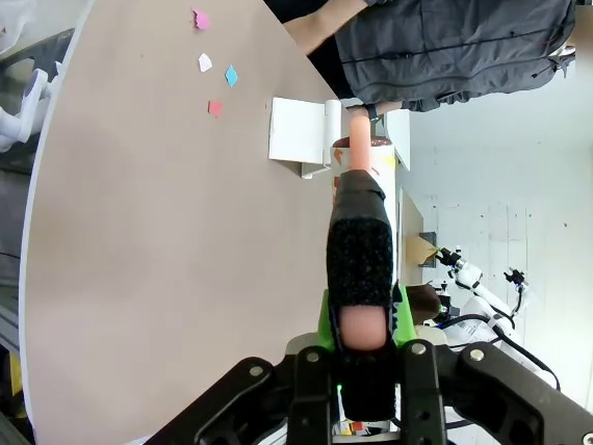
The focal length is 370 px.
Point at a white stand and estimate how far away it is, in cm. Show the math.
Pixel: (305, 128)
Edge pixels: (269, 137), (336, 139)
Size in pixels = √((336 - 269)² + (139 - 137)²) = 67 px
Physical size ≈ 10.4 cm
Depth = focal length · physical size / size in pixels = 370 · 10.4 / 67 = 57.4 cm
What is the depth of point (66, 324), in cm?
23.8
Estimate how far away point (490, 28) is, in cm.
71.6
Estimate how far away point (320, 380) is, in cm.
9.6
